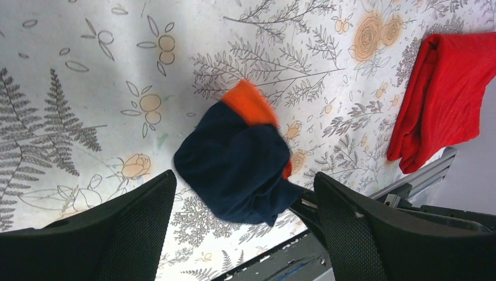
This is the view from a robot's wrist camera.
How far are the pincers' tips from the navy fabric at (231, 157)?
=> 19 mm
